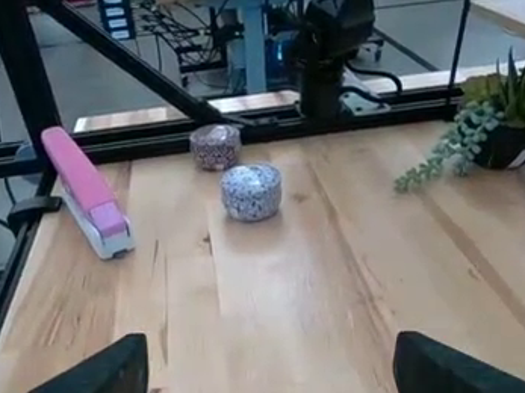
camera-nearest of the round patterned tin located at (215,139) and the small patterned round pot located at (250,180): The small patterned round pot
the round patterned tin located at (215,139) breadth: 0.058 m
